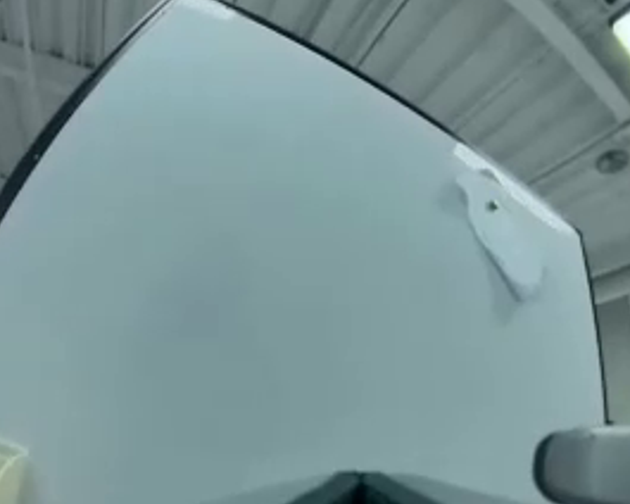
Compare the depth of pixel (457, 1) and the board located at (265, 317). Which is farther? -> Pixel (457, 1) is the farther one.
Compare the depth of pixel (517, 167) and pixel (198, 402). Which is farther? -> Pixel (517, 167) is the farther one.
Compare the depth of pixel (331, 469) and pixel (20, 324). Which is farther? -> Pixel (331, 469) is the farther one.
Compare the depth of pixel (143, 326) and pixel (63, 86). Which is farther? -> Pixel (63, 86) is the farther one.
Compute the norm of the vector from the board located at (265, 317) to pixel (457, 1). (in centimeters) No need to be exact. -> Estimated: 165 centimetres.
I want to know how far pixel (20, 324) is from pixel (198, 402). (in centimeters) No need to be exact. -> Close to 17 centimetres.
Pixel (331, 469) is how far from pixel (143, 326)? (in centimeters) No need to be exact. -> My estimate is 24 centimetres.
Pixel (517, 167) and pixel (63, 86): distance? (in centimeters) No need to be exact. -> Looks like 287 centimetres.
